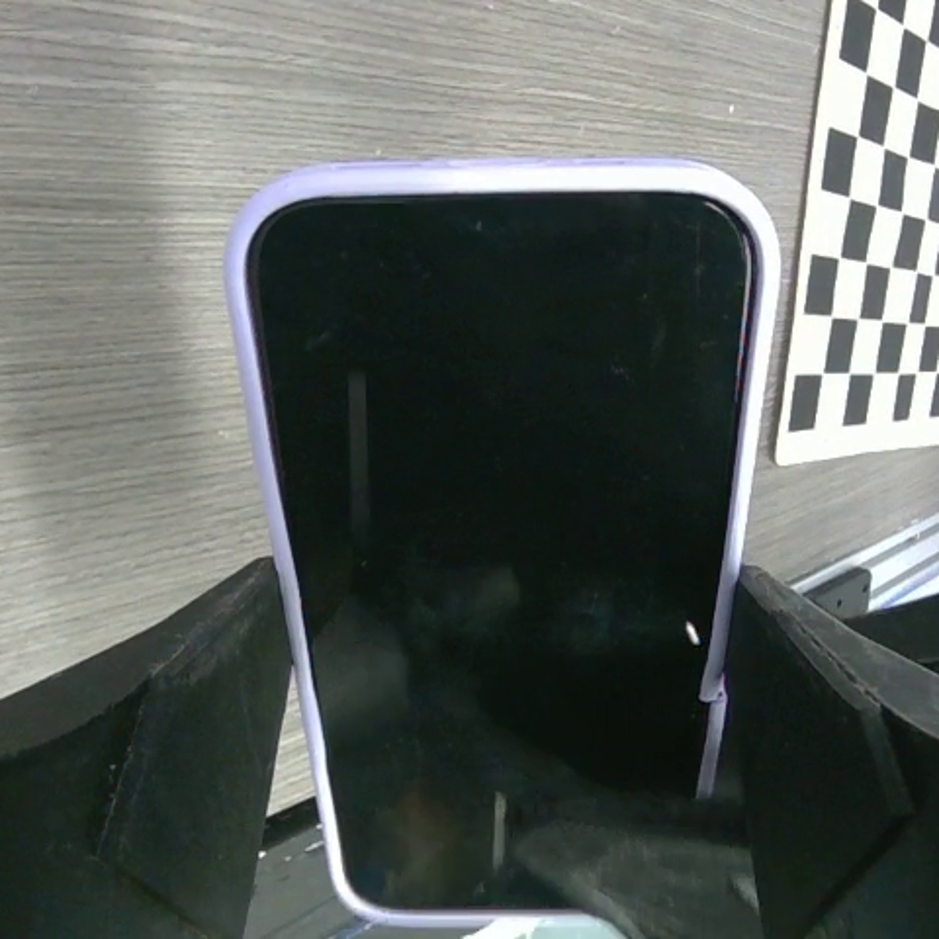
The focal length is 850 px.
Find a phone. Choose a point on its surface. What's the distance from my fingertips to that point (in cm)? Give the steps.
Where the fingertips would meet: pixel (500, 576), depth ≈ 14.9 cm
Phone: pixel (503, 313), depth ≈ 11.4 cm
Ahead = object depth - fingertip depth = 11.4 - 14.9 = -3.5 cm
Right of the fingertips ≈ 0.1 cm
Down from the fingertips ≈ -4.0 cm
Straight-line distance = √(ahead² + right² + down²) = √((-3.5)² + 0.1² + (-4.0)²) = 5.3 cm
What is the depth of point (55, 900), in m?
0.070
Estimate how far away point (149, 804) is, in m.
0.086
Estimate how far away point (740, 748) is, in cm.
12.7
